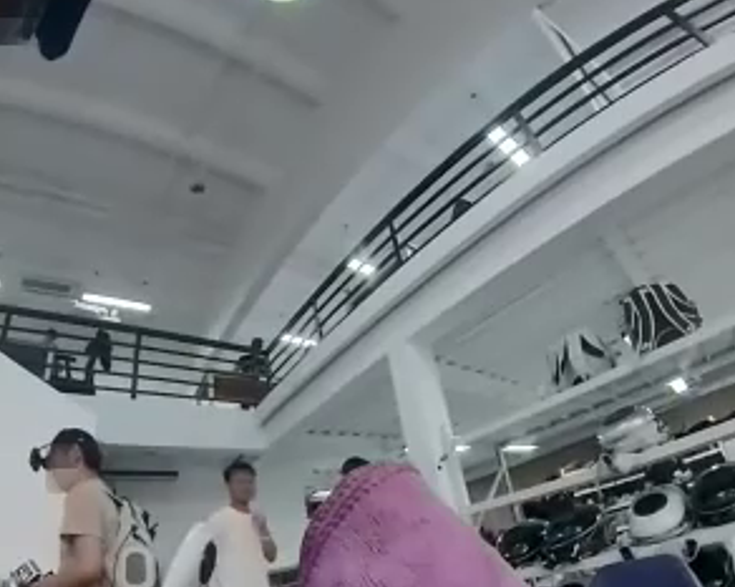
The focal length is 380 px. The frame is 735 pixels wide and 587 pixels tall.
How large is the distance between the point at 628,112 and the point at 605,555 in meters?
2.196

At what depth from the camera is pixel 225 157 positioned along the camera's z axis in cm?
537.9

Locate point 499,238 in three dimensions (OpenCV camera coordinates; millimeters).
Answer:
(746, -346, 2189)

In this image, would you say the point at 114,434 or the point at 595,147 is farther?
the point at 114,434

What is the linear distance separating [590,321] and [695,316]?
73.24 inches

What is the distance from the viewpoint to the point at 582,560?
1242mm

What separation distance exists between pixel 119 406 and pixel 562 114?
14.844 feet

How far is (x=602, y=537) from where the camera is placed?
1.304m

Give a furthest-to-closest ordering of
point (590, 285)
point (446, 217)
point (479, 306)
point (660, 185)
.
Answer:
point (446, 217)
point (590, 285)
point (479, 306)
point (660, 185)

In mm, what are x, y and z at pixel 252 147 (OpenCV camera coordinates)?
(-1532, -1966, 5323)

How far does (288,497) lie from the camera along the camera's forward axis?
16.141 feet

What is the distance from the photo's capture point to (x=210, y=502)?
425.6cm

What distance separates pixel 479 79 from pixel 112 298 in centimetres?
673.2

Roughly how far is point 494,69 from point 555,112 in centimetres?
223.2

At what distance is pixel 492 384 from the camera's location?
12.881ft

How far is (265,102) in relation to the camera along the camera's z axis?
4892 millimetres

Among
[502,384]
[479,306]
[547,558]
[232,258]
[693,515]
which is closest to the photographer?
[693,515]

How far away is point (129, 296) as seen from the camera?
22.290ft

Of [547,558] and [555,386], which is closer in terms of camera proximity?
[547,558]

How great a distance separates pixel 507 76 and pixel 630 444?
4489 mm

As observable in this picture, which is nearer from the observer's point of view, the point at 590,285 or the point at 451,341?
the point at 590,285

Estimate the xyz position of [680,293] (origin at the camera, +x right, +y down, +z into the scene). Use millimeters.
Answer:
(1443, -99, 1458)

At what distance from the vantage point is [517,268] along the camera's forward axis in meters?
2.101
